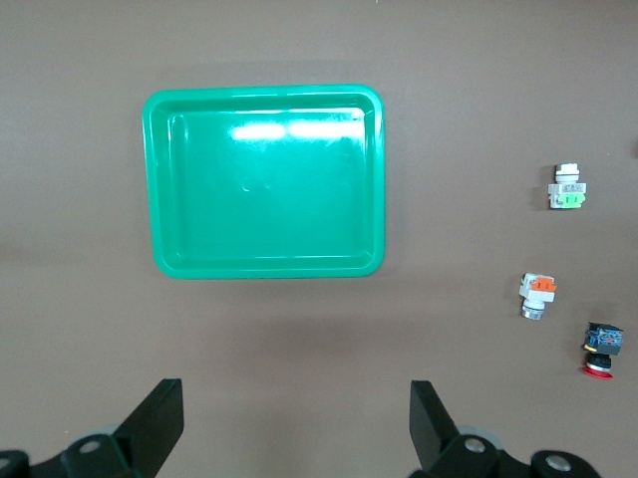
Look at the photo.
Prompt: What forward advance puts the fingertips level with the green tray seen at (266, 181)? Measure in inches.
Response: 16.2

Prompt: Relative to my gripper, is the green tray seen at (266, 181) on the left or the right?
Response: left

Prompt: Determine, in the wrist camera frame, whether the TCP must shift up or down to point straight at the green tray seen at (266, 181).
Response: up

